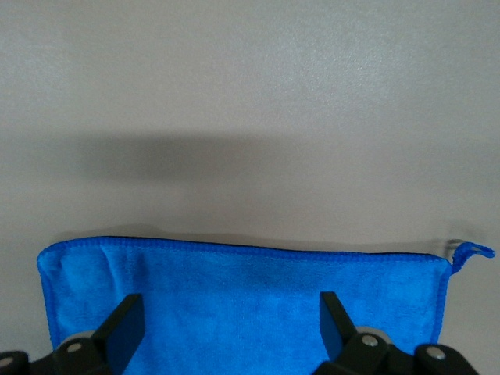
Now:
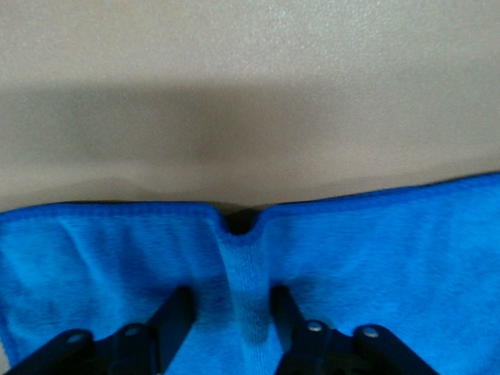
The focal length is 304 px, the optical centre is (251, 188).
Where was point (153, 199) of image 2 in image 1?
[160, 237]
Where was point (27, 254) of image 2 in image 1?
[77, 268]
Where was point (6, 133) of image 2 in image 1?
[78, 194]
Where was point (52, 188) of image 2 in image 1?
[99, 227]
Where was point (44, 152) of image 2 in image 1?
[98, 206]
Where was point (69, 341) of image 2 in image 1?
on the gripper
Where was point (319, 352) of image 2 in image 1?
on the gripper
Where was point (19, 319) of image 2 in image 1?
[64, 313]
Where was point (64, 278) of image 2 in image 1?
[98, 286]
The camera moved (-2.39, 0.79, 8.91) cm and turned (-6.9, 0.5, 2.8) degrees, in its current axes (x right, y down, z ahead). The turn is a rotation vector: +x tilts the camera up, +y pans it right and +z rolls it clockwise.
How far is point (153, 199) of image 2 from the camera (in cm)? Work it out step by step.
In image 1: (160, 237)
Lens distortion: small
With the camera's turn undone = (160, 237) rotated by (6.9, -0.5, -2.8) degrees = (160, 204)
Disparity in x = 160 - 153 = 7 px, too small to triangulate
Estimated depth ≈ 14.0 cm
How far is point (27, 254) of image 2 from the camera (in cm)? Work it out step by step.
In image 1: (77, 268)
Lens distortion: small
With the camera's turn undone = (77, 268) rotated by (6.9, -0.5, -2.8) degrees = (81, 238)
Disparity in x = 81 - 27 = 54 px
Pixels from centre = 81 - 251 = -170 px
Depth = (focal length * move right - pixels from centre * move ahead) / disparity = (304 * (-2.39) - (-170) * 8.91) / 54 = (-726.56 - (-1514.7)) / 54 = 788.14 / 54 = 14.6 cm
